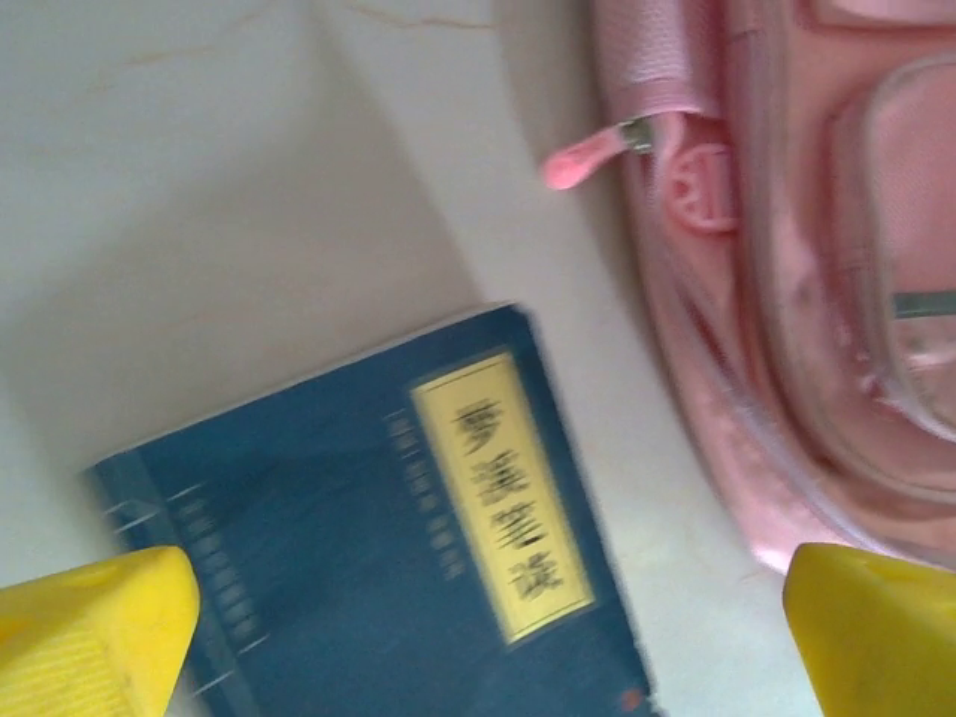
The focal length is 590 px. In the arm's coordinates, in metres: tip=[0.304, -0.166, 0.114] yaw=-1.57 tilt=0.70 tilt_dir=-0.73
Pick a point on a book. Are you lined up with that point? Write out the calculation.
Book: pixel (360, 577)
Spot straight below the gripper: (340, 492)
Error right in the image ≈ 0.006 m
Error up in the image ≈ -0.026 m
Image right, in the arm's axes = (cos(yaw), sin(yaw)) = (cos(-1.57), sin(-1.57)) = (0.001, -1.000)
Image up, in the arm's axes = (-sin(yaw), cos(yaw)) = (1.000, 0.001)
Move = error right * image right + error up * image up = 0.006 * (0.001, -1.000) + (-0.026) * (1.000, 0.001) = (-0.026, -0.006) m
Target = tip + move = (0.304, -0.166) + (-0.026, -0.006) = (0.278, -0.172) m
Length of the move = sqrt((-0.026)^2 + (-0.006)^2) = 0.027 m
Lined up (within 0.02 m)? 0.027 >= 0.02, so no
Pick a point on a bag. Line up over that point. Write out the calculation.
Bag: pixel (792, 271)
Spot straight below the gripper: (340, 492)
Error right in the image ≈ 0.158 m
Error up in the image ≈ 0.072 m
Image right, in the arm's axes = (cos(yaw), sin(yaw)) = (cos(-1.57), sin(-1.57)) = (0.001, -1.000)
Image up, in the arm's axes = (-sin(yaw), cos(yaw)) = (1.000, 0.001)
Move = error right * image right + error up * image up = 0.158 * (0.001, -1.000) + 0.072 * (1.000, 0.001) = (0.072, -0.158) m
Target = tip + move = (0.304, -0.166) + (0.072, -0.158) = (0.376, -0.324) m
Length of the move = sqrt(0.072^2 + (-0.158)^2) = 0.174 m
Lined up before the move (within 0.02 m)? 0.174 >= 0.02, so no
